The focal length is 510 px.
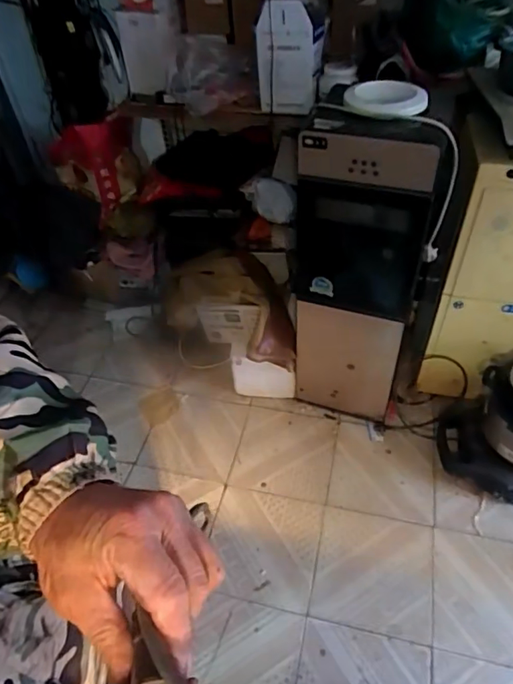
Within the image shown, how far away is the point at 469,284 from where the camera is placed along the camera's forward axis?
4.158 ft

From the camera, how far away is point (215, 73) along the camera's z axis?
4.233ft

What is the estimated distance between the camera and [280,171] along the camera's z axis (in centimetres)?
157.2

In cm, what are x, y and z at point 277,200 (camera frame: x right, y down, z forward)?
(6.8, -45.4, 162.8)

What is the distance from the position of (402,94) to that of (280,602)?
1.190 meters

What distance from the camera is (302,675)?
45.79 inches

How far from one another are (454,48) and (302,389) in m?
0.965

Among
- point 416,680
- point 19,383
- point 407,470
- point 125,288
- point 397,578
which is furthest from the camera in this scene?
point 125,288

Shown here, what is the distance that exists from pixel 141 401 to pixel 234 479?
0.471 meters

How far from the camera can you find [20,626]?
37.5 cm

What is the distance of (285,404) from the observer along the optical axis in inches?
64.48

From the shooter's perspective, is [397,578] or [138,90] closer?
[397,578]

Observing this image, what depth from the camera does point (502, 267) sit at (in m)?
1.206

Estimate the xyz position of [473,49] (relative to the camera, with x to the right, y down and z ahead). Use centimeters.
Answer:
(48.8, -66.1, 114.4)

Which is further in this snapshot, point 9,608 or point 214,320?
point 214,320

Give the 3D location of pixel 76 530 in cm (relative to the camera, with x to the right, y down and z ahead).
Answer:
(-10.2, 10.6, 28.7)

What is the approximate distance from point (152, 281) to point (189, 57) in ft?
2.495

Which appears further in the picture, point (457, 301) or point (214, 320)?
point (214, 320)

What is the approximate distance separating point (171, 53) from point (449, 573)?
4.862ft

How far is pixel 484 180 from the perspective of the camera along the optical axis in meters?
1.065

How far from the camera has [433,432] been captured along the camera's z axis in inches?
59.42

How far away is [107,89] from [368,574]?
5.385ft

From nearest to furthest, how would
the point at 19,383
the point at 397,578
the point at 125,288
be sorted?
1. the point at 19,383
2. the point at 397,578
3. the point at 125,288
